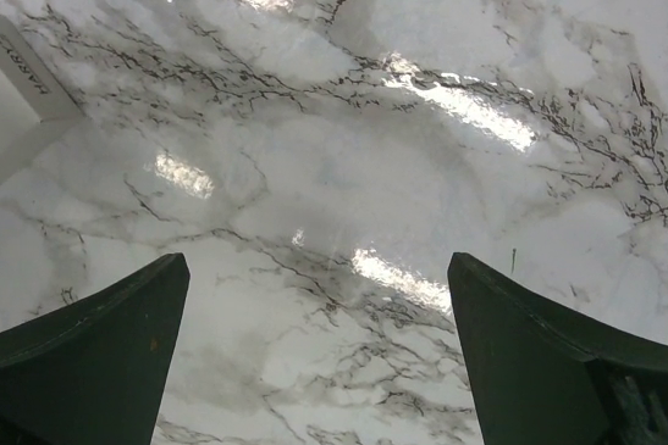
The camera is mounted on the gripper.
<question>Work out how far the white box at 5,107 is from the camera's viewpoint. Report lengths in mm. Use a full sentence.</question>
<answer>From where the picture was taken, the white box is about 193 mm away.</answer>
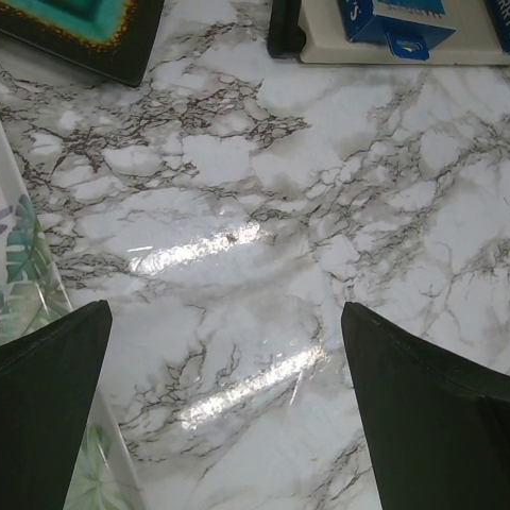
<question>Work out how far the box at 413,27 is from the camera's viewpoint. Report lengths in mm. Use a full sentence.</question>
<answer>From where the picture was taken, the box at 413,27 is about 368 mm away.</answer>
